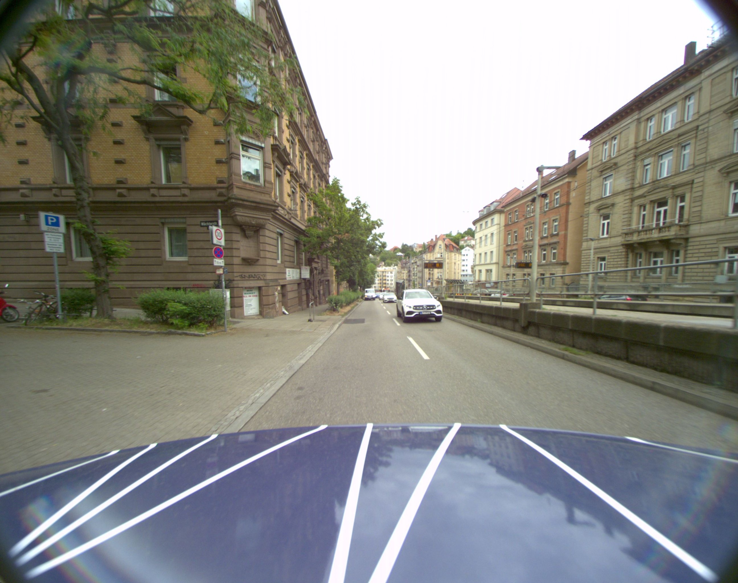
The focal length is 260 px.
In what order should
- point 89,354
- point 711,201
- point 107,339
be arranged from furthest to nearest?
point 711,201, point 107,339, point 89,354

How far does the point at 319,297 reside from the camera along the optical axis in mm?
25137

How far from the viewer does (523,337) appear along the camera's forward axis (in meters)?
7.59

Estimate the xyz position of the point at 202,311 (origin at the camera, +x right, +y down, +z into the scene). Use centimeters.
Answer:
(-539, 56, 832)

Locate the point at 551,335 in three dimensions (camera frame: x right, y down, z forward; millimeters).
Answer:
(4520, 1026, 6490)

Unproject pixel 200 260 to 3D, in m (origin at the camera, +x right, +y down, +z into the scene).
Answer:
(-7.93, -1.56, 12.12)

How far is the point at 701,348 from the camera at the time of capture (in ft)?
11.2

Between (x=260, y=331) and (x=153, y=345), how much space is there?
136 inches

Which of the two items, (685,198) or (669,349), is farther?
(685,198)

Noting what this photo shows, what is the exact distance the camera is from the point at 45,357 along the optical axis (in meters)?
5.79

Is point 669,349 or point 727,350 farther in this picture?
point 669,349

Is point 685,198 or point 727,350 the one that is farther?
point 685,198

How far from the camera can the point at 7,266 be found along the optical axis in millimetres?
12195

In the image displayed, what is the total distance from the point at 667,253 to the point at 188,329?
32.1 metres

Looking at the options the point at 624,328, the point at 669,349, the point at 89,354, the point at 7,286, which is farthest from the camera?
the point at 7,286

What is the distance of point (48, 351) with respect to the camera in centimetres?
623

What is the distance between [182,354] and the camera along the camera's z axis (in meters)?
6.52

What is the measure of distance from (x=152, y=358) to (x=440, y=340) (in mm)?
7840

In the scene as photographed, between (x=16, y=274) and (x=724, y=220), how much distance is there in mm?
40410

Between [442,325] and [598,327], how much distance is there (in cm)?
710

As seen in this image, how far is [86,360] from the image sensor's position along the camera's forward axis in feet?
18.9

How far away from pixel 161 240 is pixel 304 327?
26.3 feet

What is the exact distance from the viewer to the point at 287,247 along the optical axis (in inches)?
644
